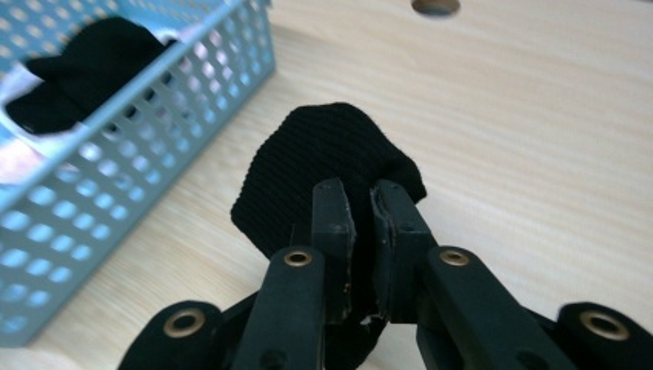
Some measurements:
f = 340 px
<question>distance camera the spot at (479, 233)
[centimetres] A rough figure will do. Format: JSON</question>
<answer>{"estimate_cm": 21}</answer>
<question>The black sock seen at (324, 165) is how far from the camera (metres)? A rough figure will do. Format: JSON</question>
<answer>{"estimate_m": 0.12}</answer>
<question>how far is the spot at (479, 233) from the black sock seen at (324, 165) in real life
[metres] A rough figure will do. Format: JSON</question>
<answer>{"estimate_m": 0.14}</answer>
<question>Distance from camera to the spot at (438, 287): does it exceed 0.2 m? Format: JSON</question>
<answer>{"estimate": false}</answer>
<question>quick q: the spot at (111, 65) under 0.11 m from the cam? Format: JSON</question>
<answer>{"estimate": false}</answer>
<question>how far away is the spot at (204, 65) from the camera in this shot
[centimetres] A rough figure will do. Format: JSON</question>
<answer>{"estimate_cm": 22}</answer>
